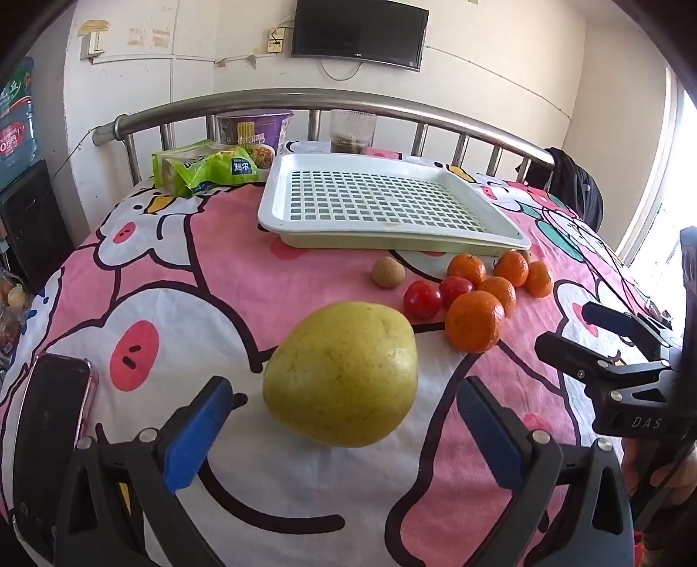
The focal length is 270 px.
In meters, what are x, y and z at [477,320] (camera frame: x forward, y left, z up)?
(0.165, -0.089, -0.013)

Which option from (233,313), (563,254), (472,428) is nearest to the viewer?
(472,428)

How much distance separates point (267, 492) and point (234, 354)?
89 mm

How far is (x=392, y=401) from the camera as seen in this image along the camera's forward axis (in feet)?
0.32

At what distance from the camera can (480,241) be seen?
24.5 cm

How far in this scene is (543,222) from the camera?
450 millimetres

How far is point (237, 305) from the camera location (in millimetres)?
191

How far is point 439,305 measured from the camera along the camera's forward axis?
19.5 centimetres

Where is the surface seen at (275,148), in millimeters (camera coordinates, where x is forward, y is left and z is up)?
(381, 115, 252)

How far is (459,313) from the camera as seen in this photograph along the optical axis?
0.17 meters

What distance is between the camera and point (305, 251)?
0.804 feet

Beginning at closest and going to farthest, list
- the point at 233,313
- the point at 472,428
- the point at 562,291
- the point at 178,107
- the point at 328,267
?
the point at 472,428 < the point at 233,313 < the point at 328,267 < the point at 562,291 < the point at 178,107

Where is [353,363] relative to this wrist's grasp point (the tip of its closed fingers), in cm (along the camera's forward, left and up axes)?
(-3.6, -0.3, 1.2)

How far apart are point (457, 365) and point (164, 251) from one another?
28.3 centimetres

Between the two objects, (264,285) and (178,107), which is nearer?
(264,285)

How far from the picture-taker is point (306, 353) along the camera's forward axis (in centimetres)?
9.9

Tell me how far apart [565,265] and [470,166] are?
5.500ft

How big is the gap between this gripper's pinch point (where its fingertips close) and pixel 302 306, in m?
0.08

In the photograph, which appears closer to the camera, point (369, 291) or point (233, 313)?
point (233, 313)

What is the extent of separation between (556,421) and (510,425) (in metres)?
0.14

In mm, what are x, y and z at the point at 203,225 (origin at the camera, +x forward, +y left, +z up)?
(259, 157, 84)

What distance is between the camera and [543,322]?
0.22 meters

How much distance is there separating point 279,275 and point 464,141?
2.333 ft

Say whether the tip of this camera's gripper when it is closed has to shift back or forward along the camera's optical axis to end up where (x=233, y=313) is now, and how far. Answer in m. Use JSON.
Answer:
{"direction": "forward", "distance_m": 0.054}

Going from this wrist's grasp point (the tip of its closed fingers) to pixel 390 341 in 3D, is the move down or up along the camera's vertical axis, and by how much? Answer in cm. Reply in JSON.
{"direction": "up", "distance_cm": 1.9}

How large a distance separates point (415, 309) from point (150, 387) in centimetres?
19.3

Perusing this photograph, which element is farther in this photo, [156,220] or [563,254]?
[563,254]
